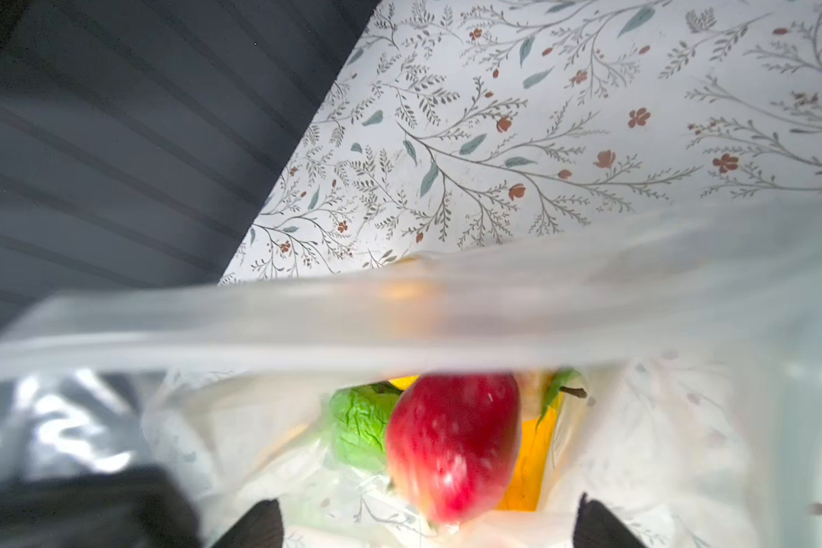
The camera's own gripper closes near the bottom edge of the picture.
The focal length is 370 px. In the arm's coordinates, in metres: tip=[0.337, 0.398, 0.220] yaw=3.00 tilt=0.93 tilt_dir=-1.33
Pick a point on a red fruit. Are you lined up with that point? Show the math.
Red fruit: pixel (451, 440)
Spot straight below the gripper: (500, 499)
Error right in the image: about -0.013 m
Error up in the image: about 0.020 m
Image right, in the arm's axes = (cos(yaw), sin(yaw)) = (cos(3.00), sin(3.00)) = (-0.990, 0.141)
Image up, in the arm's axes = (-sin(yaw), cos(yaw)) = (-0.141, -0.990)
Move = error right * image right + error up * image up = -0.013 * (-0.990, 0.141) + 0.020 * (-0.141, -0.990) = (0.010, -0.022) m
Target = tip + move = (0.337, 0.398) + (0.010, -0.022) = (0.347, 0.376) m
Length of the move = sqrt(0.010^2 + (-0.022)^2) = 0.024 m
Lined up (within 0.02 m)? 0.024 >= 0.02, so no
